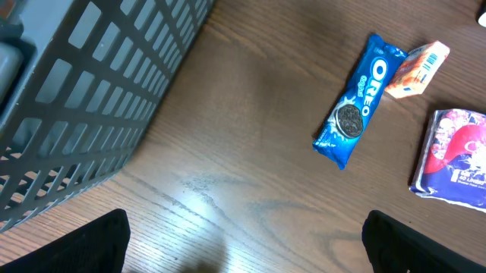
How far do I shift left or right to line up with the blue packet at <383, 57>?
right 0.199 m
how far is the blue packet at <383, 57> in front of gripper along the direction its pointing
~0.296 m
To aim straight at the blue packet at <383, 57>, how far up or down in the gripper's own frame should the gripper travel?
up 0.020 m
